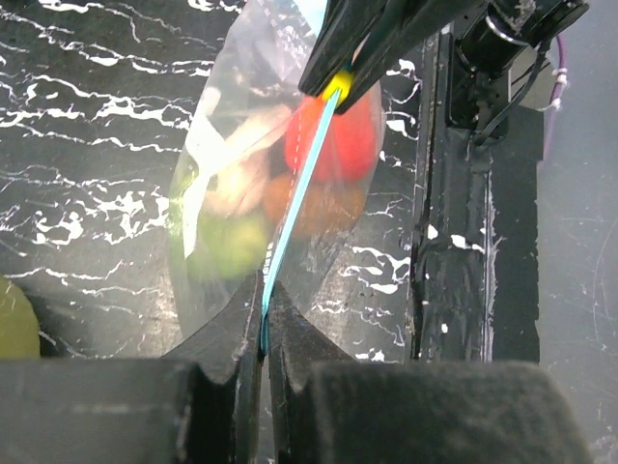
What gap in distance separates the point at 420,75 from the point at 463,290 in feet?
0.79

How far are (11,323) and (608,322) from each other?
1.732 feet

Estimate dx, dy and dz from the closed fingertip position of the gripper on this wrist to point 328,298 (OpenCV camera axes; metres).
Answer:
(0.033, 0.040, 0.237)

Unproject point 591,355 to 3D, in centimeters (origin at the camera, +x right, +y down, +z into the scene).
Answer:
(27.2, 11.9, 42.5)

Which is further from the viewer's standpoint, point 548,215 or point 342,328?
point 548,215

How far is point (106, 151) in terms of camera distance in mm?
381

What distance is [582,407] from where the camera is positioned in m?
0.41

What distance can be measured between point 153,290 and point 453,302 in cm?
28.0

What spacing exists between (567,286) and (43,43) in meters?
0.58

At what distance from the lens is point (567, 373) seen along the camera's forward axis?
0.41 m

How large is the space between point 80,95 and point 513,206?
0.45 m

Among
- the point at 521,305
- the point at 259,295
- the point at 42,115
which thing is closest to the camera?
the point at 259,295

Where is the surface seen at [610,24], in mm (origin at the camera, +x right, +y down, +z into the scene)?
(384, -266, 569)

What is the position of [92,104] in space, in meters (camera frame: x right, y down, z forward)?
(-0.213, -0.125, 0.391)

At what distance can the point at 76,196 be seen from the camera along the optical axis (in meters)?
0.36

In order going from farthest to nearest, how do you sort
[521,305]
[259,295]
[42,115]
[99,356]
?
[521,305] > [42,115] > [99,356] > [259,295]

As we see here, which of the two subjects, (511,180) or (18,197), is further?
(511,180)

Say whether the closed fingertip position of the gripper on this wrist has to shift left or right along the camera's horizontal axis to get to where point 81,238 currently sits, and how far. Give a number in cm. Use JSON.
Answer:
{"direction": "left", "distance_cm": 18.6}

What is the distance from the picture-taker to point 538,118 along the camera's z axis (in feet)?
1.63

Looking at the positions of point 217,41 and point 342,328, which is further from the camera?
point 217,41

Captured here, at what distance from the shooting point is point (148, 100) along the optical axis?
405 mm

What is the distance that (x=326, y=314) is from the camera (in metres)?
0.38

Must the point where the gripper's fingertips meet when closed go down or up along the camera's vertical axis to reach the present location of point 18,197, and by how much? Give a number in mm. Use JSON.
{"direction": "up", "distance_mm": 51}

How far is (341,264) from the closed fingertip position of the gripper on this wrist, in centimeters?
25.3

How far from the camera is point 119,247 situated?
0.36 metres

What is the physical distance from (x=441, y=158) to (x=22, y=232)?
1.358 feet

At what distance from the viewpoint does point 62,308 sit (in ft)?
1.09
